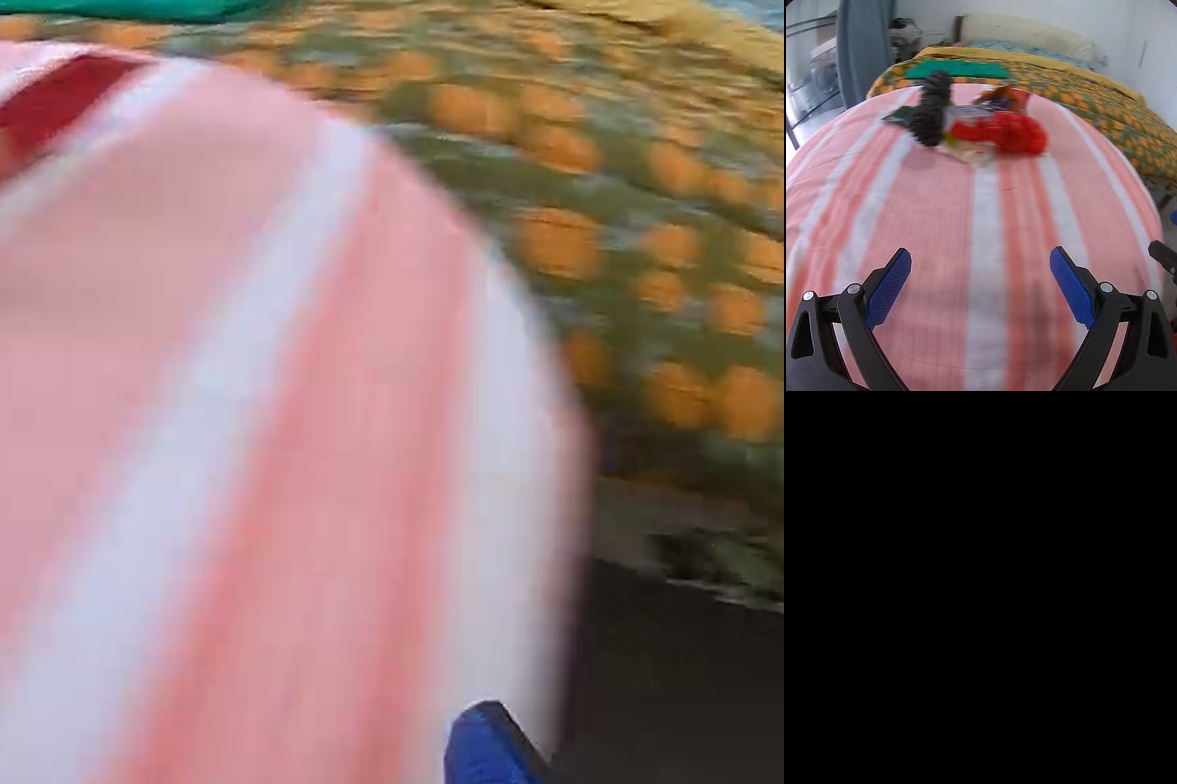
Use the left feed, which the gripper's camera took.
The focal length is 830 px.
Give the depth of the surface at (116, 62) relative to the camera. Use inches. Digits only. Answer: 14.2
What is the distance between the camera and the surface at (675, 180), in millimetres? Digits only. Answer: 525
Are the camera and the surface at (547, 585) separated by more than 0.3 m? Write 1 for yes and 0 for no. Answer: 0
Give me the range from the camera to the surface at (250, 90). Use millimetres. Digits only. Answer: 457
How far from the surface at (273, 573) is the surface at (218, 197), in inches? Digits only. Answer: 7.9
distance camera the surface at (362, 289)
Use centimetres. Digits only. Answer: 28.3
